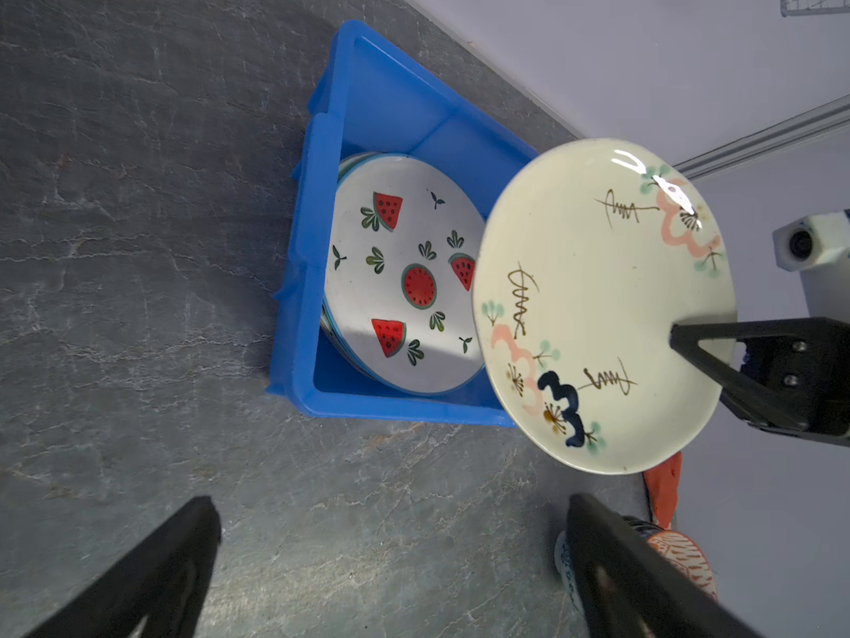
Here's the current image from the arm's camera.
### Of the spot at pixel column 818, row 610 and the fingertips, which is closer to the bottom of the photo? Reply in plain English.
The spot at pixel column 818, row 610 is nearer the bottom of the photo than the fingertips.

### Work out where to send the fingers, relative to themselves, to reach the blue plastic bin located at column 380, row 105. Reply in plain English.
Roughly 0.0 cm left, 9.8 cm up and 27.3 cm forward.

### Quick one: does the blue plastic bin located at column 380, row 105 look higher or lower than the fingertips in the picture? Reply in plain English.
In the picture, the blue plastic bin located at column 380, row 105 appears higher than the fingertips.

